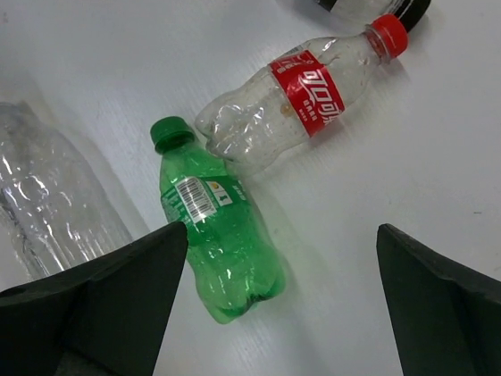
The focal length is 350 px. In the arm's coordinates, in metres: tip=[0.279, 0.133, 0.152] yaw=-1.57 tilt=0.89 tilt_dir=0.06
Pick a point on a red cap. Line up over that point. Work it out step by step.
Red cap: at (391, 31)
Going straight down, the gripper lands at: (298, 212)
Error right in the picture ~ 0.064 m
Error up in the picture ~ 0.126 m
Picture right, in the arm's axes = (cos(yaw), sin(yaw)) = (cos(-1.57), sin(-1.57)) = (0.001, -1.000)
Picture up, in the arm's axes = (-sin(yaw), cos(yaw)) = (1.000, 0.001)
Move = error right * picture right + error up * picture up = 0.064 * (0.001, -1.000) + 0.126 * (1.000, 0.001) = (0.126, -0.064) m
Target = tip + move = (0.279, 0.133) + (0.126, -0.064) = (0.405, 0.069) m
Distance to move = sqrt(0.126**2 + (-0.064)**2) = 0.141 m
Lined up already (within 0.02 m)? 0.141 >= 0.02, so no
